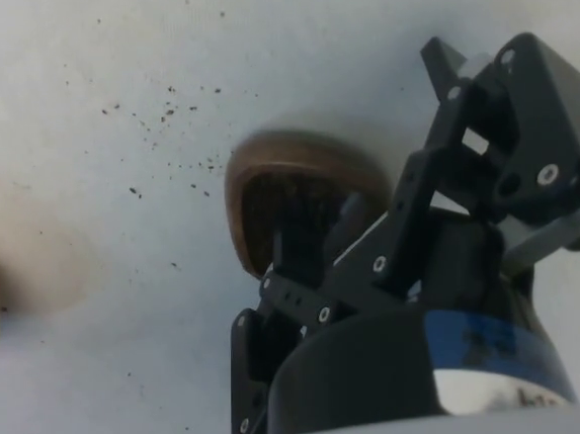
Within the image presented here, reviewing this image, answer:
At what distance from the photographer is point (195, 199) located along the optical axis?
314 millimetres

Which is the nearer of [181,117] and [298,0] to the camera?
[298,0]

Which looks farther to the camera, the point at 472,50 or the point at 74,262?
the point at 74,262

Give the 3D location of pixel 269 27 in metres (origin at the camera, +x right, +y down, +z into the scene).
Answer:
(-0.008, -0.076, 0.247)

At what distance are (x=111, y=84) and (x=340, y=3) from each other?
105 millimetres

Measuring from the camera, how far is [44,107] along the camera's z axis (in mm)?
280

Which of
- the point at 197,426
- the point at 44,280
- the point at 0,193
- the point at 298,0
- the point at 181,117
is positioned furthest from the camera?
the point at 197,426

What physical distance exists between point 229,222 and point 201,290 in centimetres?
8.4

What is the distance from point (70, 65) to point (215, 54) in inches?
2.48

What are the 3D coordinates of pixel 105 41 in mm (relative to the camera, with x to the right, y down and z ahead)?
(-76, -72, 256)

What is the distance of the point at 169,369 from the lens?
0.426 meters

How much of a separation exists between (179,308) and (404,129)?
0.598 ft

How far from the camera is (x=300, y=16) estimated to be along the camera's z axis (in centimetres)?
24.4

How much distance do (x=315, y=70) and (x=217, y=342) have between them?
21.0 centimetres

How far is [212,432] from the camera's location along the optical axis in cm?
48.6

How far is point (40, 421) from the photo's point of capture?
48.8 centimetres

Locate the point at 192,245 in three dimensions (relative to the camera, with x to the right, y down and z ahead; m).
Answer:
(-0.054, 0.016, 0.338)

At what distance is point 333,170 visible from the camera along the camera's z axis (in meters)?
0.287

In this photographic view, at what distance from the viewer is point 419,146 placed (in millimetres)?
283

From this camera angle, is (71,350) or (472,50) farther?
(71,350)

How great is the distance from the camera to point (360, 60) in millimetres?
255

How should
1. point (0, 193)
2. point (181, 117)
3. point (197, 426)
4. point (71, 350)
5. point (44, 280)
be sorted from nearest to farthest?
point (181, 117) < point (0, 193) < point (44, 280) < point (71, 350) < point (197, 426)

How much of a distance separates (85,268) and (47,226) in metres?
0.036
